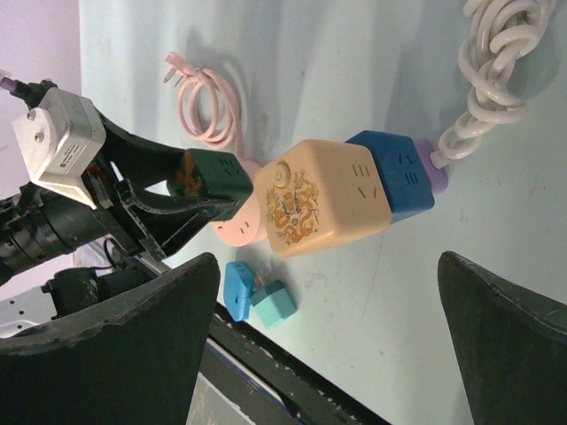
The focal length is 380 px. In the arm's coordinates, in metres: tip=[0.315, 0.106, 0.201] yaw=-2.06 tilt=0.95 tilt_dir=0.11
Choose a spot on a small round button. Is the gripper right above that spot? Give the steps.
Small round button: at (282, 172)
Going straight down, the gripper lands at: (482, 204)
Gap right in the image ≈ -0.064 m
Gap up in the image ≈ 0.031 m
Image right, in the arm's axes = (cos(yaw), sin(yaw)) = (cos(-2.06), sin(-2.06)) = (-0.470, -0.883)
Image up, in the arm's axes = (-sin(yaw), cos(yaw)) = (0.883, -0.470)
Move = gap right × image right + gap up × image up = -0.064 × (-0.470, -0.883) + 0.031 × (0.883, -0.470) = (0.057, 0.042) m
Target = tip + move = (0.315, 0.106) + (0.057, 0.042) = (0.372, 0.148) m
Distance to move = √(0.057² + 0.042²) = 0.071 m
Lined up (within 0.02 m)? 0.071 ≥ 0.02, so no
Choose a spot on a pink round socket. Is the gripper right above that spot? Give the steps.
Pink round socket: at (240, 230)
Going straight down, the gripper lands at: (482, 204)
Gap right in the image ≈ -0.259 m
Gap up in the image ≈ -0.045 m
Image right, in the arm's axes = (cos(yaw), sin(yaw)) = (cos(-2.06), sin(-2.06)) = (-0.470, -0.883)
Image up, in the arm's axes = (-sin(yaw), cos(yaw)) = (0.883, -0.470)
Move = gap right × image right + gap up × image up = -0.259 × (-0.470, -0.883) + (-0.045) × (0.883, -0.470) = (0.082, 0.250) m
Target = tip + move = (0.315, 0.106) + (0.082, 0.250) = (0.397, 0.356) m
Distance to move = √(0.082² + 0.250²) = 0.263 m
Lined up (within 0.02 m)? 0.263 ≥ 0.02, so no
